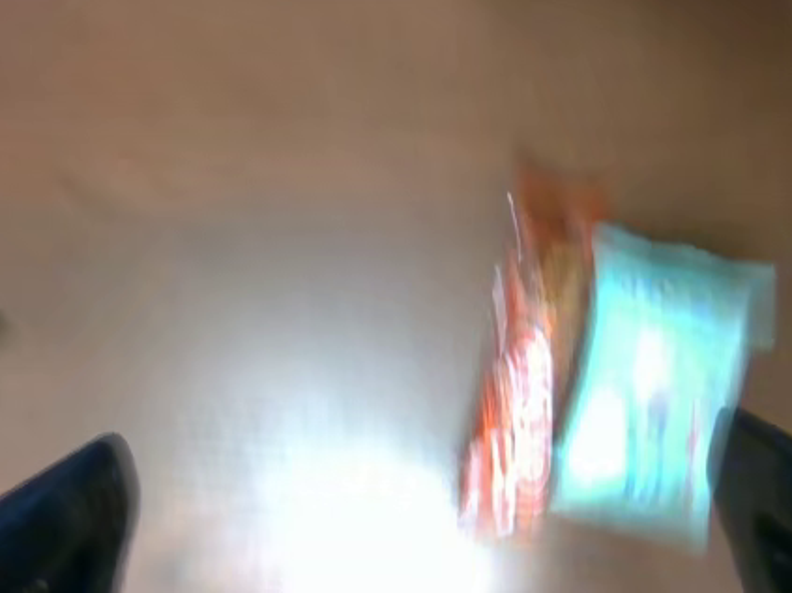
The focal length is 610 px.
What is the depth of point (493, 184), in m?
0.31
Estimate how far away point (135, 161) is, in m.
0.31
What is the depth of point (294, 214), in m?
0.32
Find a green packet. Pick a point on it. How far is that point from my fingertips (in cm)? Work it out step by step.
Where the fingertips would meet: at (405, 476), depth ~ 9.5 cm
Green packet: at (680, 300), depth ~ 29.4 cm
Forward = object depth - fingertip depth = 29.4 - 9.5 = 19.9 cm
Right of the fingertips ~ 13.3 cm
Down from the fingertips ~ -1.2 cm
Straight-line distance = sqrt(forward**2 + right**2 + down**2) = sqrt(19.9**2 + 13.3**2 + (-1.2)**2) = 24.0 cm
